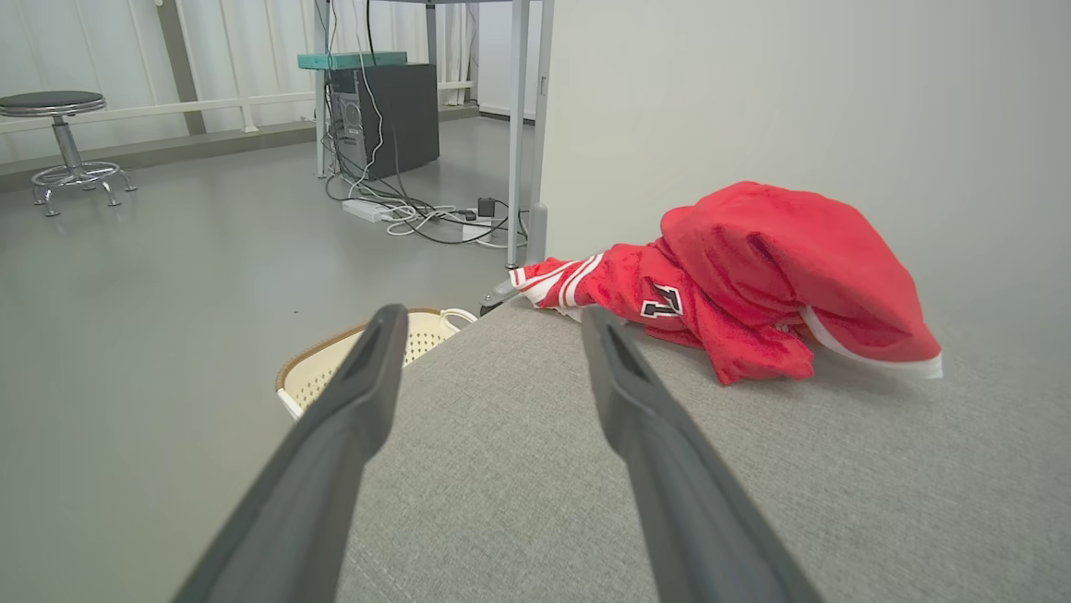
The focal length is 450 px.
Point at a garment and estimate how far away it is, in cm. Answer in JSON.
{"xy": [750, 273], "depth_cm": 28.8}
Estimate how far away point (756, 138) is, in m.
0.711
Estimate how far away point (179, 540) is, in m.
0.629
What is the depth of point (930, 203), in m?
0.598
